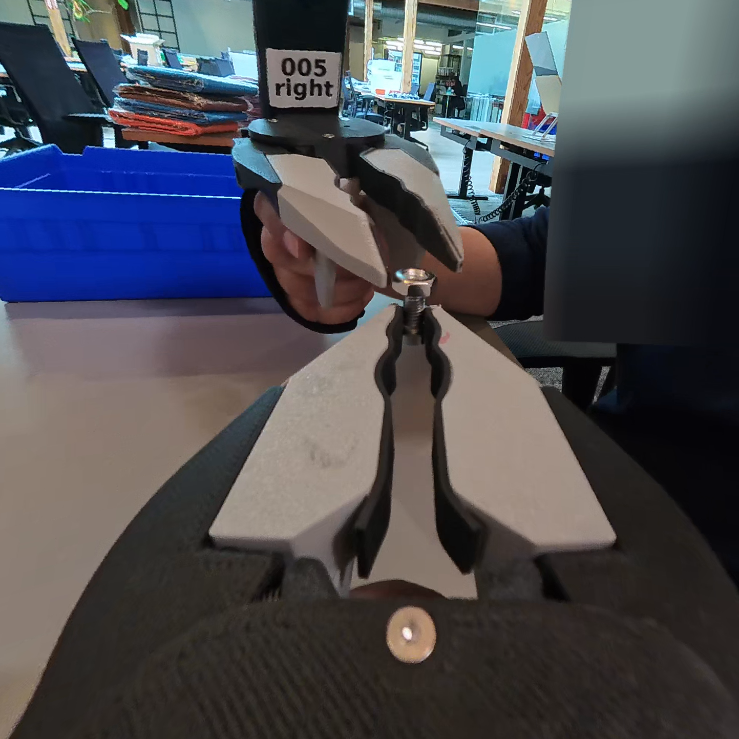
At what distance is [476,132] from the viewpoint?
8.681ft

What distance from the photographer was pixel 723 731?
0.041 metres

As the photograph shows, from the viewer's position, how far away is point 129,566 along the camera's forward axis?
6.7 centimetres

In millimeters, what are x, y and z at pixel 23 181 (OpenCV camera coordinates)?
(-346, -193, 454)

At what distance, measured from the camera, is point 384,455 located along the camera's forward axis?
79 millimetres

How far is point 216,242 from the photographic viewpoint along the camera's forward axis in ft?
1.275

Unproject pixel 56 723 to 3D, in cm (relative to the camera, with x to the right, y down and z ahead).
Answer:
(-3.4, 3.9, 5.3)

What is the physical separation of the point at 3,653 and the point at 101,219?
0.306 meters

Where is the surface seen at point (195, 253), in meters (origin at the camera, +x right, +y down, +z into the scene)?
(-0.156, -0.108, 0.395)

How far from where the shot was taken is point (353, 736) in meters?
0.045

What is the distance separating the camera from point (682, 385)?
28.6cm

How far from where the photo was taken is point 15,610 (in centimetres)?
19.6

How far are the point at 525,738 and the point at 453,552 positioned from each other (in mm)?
34

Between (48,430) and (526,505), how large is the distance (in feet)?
1.003

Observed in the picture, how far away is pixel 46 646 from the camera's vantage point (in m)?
0.185

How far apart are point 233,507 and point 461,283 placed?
1.145 feet

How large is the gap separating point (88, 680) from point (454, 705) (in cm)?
4.3
